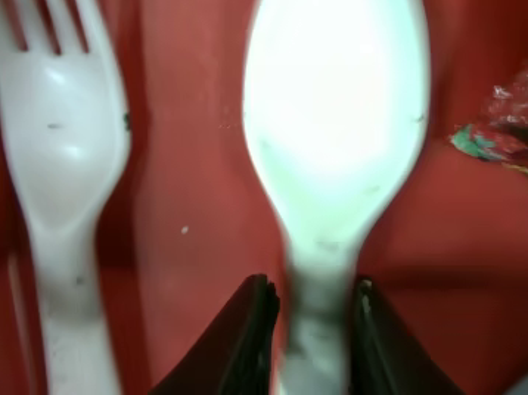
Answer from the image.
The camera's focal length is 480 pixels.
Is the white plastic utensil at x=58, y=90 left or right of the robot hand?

left

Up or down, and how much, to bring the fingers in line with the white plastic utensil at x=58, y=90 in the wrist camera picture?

up by 1.5 in

